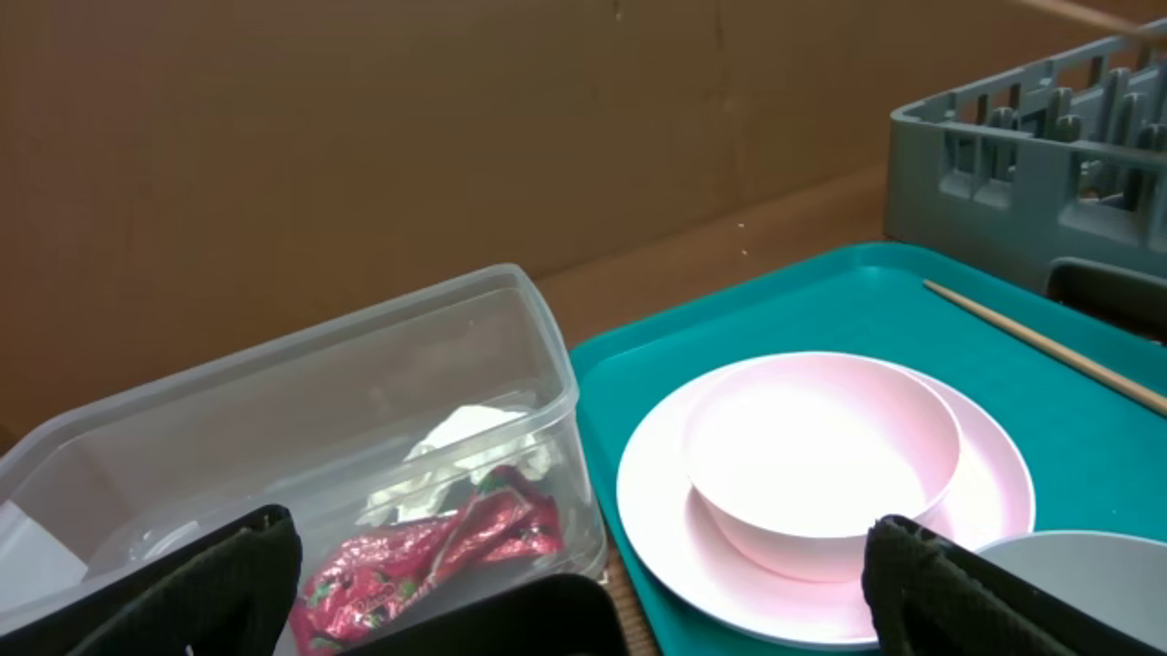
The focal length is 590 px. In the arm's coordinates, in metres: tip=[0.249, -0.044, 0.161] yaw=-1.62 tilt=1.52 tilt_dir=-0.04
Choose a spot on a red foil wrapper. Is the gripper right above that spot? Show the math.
Red foil wrapper: at (387, 565)
Where the gripper would land: below the image
Offset right in the image ≈ -0.134 m
Offset up in the image ≈ 0.133 m
Image right, in the arm's axes = (cos(yaw), sin(yaw)) = (cos(-1.62), sin(-1.62)) = (-0.049, -0.999)
Image up, in the arm's axes = (-sin(yaw), cos(yaw)) = (0.999, -0.049)
Move = offset right × image right + offset up × image up = -0.134 × (-0.049, -0.999) + 0.133 × (0.999, -0.049) = (0.139, 0.127) m
New position = tip + move = (0.249, -0.044) + (0.139, 0.127) = (0.388, 0.083) m
Distance to move = √(0.139² + 0.127²) = 0.188 m
Lined up (within 0.02 m)? 0.188 ≥ 0.02, so no
